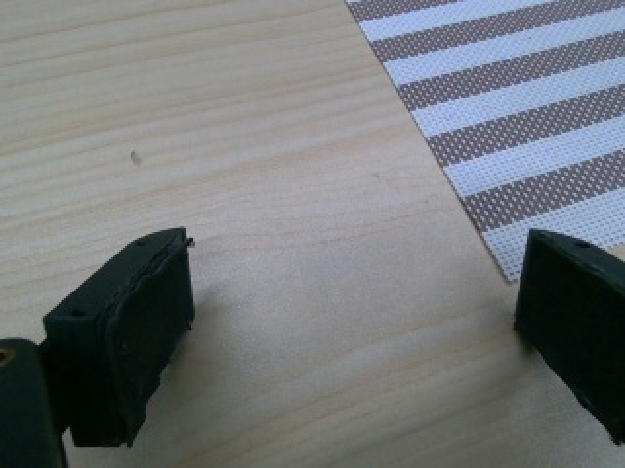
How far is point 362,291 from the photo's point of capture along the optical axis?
4.09 inches

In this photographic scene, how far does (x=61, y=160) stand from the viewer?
12.4 centimetres

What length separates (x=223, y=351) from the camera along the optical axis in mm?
98

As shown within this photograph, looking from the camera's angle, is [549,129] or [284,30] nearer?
[549,129]

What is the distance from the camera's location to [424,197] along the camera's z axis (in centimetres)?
11.7

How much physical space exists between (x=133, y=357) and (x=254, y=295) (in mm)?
40

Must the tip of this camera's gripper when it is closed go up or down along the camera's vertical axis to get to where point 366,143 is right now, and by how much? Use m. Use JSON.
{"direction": "up", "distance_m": 0.035}

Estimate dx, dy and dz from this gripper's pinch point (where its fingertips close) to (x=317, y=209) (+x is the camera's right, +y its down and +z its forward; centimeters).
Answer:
(-1.0, -1.4, 0.2)

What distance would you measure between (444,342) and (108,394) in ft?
0.230

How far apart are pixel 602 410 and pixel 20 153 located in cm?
15.4

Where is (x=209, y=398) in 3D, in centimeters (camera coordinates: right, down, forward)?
(-2.2, 3.6, 9.3)

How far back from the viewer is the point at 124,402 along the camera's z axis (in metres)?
0.063

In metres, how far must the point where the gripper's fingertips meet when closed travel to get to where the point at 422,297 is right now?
0.020

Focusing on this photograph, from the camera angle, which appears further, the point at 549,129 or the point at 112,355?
the point at 549,129

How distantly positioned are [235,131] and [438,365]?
87 mm

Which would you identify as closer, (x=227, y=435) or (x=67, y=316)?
(x=67, y=316)

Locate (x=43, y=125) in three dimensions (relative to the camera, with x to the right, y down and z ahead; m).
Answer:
(-0.083, -0.033, 0.131)

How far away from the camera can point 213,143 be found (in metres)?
0.127

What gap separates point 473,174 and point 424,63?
1.86 inches

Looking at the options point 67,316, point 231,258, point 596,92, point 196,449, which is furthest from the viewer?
point 596,92

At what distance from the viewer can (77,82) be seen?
0.140 metres

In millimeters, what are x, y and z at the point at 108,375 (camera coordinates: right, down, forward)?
(-29, 20, 61)

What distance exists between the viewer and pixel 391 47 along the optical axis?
146 millimetres

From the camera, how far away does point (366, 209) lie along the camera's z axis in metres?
0.115

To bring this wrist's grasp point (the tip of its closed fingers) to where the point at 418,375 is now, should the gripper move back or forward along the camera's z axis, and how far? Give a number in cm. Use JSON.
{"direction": "back", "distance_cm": 1.9}

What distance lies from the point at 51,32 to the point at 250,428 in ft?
0.500

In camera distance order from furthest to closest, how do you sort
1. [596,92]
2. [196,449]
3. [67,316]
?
[596,92], [196,449], [67,316]
